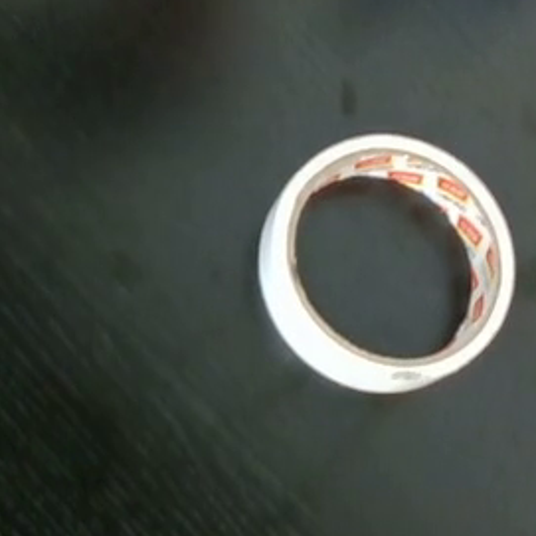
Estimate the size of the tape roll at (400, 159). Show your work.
True span ≈ 9.5 cm
Edge pixels: (296, 174), (476, 354)
Span in pixels = √((476 - 296)² + (354 - 174)²) = 255 px
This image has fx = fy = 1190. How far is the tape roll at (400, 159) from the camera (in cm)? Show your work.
Depth = focal length × true span / span in pixels = 1190 × 9.5 / 255 = 44.3 cm
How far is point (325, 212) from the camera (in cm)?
46.9
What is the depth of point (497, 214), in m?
0.46
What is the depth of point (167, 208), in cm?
45.3
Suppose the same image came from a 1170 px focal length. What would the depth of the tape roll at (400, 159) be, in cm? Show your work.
Depth = focal length × true span / span in pixels = 1170 × 9.5 / 255 = 43.6 cm
